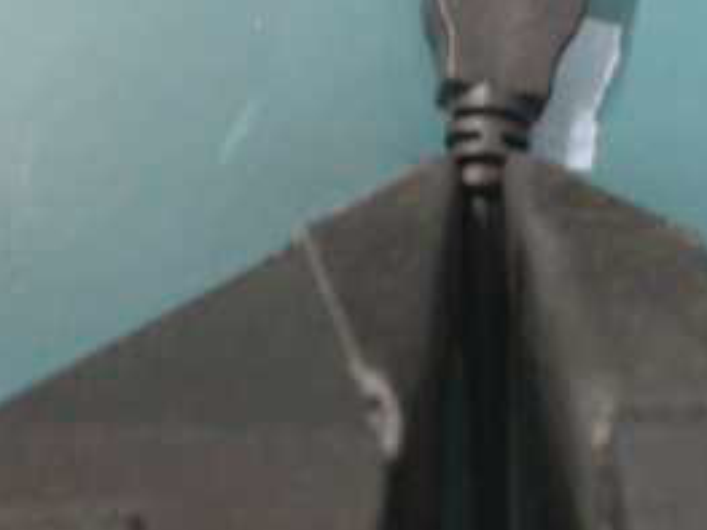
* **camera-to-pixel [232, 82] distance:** 159 mm
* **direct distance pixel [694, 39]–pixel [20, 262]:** 68 mm
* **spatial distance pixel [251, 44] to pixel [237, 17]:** 3 mm
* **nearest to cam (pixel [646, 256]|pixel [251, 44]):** pixel [646, 256]
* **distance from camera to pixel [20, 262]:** 153 mm
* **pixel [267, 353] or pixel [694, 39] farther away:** pixel [694, 39]
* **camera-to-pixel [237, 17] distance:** 162 mm
